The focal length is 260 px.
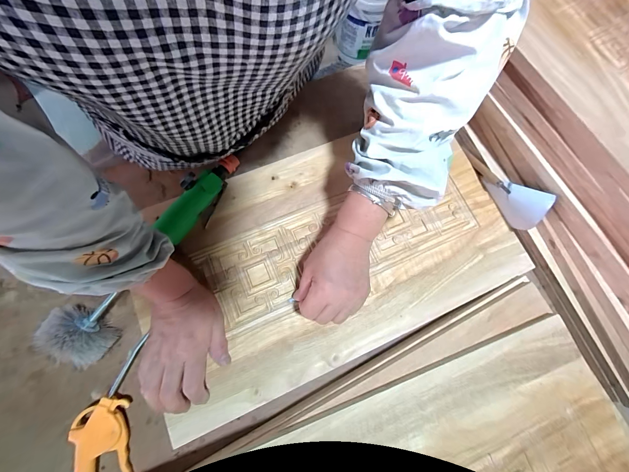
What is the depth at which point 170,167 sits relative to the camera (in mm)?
379

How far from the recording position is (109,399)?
33.0 centimetres

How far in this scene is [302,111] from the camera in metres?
0.48

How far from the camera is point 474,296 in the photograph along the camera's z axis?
39.5 centimetres

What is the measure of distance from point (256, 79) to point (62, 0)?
119 millimetres

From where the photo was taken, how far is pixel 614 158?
320 millimetres

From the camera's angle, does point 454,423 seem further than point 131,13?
Yes

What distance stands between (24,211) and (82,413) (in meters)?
0.29

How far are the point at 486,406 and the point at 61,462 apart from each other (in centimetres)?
53.6

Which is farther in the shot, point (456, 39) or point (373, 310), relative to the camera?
point (373, 310)

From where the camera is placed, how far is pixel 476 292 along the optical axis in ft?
1.30

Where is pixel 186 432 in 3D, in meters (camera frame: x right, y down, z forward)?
(-0.161, 0.247, 0.332)

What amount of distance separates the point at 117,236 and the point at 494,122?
1.737ft

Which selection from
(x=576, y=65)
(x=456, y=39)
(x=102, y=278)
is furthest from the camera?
(x=576, y=65)

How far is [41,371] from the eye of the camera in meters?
0.36

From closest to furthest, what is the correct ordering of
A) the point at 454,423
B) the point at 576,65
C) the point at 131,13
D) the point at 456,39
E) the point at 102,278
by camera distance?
the point at 131,13
the point at 456,39
the point at 102,278
the point at 454,423
the point at 576,65

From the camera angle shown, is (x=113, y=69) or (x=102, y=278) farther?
(x=102, y=278)

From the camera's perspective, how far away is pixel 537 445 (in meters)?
0.31

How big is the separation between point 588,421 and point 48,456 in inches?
26.23

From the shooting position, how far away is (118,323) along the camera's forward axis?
0.38 metres

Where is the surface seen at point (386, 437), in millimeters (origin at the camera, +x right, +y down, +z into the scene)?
(83, 232, 305)

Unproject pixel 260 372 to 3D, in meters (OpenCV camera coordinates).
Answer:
(-0.073, 0.186, 0.358)

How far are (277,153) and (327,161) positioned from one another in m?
0.09
